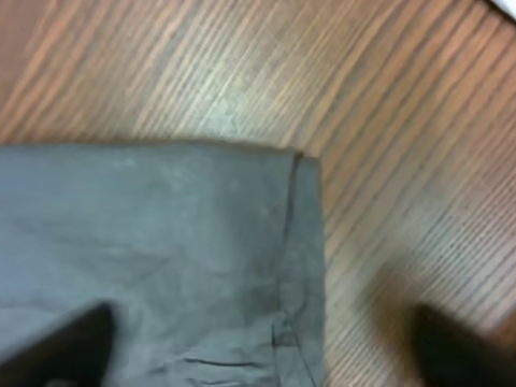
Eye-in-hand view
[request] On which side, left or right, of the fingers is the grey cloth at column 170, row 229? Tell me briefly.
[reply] Left, I think.
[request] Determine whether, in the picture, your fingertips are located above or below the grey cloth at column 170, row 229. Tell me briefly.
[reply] The fingertips appear below the grey cloth at column 170, row 229 in the picture.
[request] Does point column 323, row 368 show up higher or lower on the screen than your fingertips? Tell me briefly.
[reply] In the camera image, point column 323, row 368 appears lower than the fingertips.
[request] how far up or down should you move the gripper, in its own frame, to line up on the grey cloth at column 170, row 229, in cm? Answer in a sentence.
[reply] Go 4.7cm down.
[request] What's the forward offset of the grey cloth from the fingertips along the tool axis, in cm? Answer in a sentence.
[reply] The grey cloth is 12.7cm ahead.
